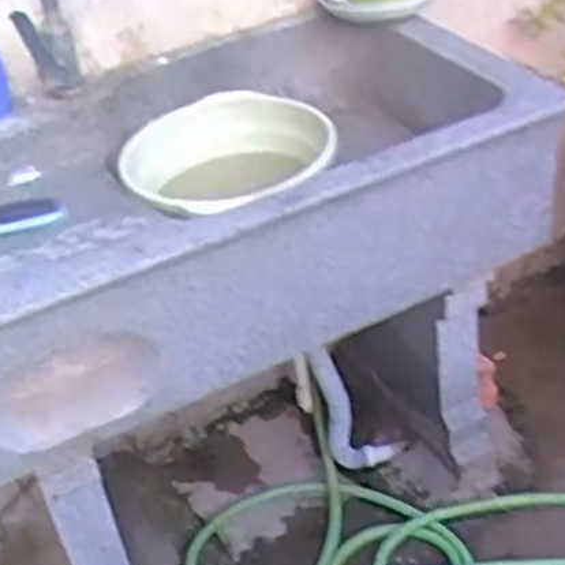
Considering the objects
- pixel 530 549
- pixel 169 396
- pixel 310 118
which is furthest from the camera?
pixel 530 549

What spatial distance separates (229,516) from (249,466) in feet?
0.413

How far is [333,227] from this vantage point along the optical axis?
43.30 inches

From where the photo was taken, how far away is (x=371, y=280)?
1161mm

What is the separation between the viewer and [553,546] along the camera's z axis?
1.485 meters

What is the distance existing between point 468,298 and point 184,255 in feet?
1.813

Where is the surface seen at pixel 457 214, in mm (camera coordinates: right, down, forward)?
(226, -87, 1176)

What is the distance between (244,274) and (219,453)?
789 mm

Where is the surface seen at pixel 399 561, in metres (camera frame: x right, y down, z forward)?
(0.196, 0.470, 1.518)

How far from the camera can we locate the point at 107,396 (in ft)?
3.669

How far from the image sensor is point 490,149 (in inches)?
44.60

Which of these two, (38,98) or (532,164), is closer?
(532,164)

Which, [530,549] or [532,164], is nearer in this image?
[532,164]

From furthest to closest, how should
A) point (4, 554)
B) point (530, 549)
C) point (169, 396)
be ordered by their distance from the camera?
point (4, 554), point (530, 549), point (169, 396)

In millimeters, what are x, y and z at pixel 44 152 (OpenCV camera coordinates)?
(-331, -181, 1316)

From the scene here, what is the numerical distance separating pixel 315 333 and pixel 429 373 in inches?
17.27

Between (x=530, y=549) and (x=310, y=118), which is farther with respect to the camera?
(x=530, y=549)

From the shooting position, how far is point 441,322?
1427 mm

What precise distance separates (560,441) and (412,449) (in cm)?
27.7

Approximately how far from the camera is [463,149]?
109.9cm

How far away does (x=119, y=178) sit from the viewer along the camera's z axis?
1264 mm

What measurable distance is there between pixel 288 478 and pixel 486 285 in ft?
1.854

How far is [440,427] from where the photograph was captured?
157.0 cm
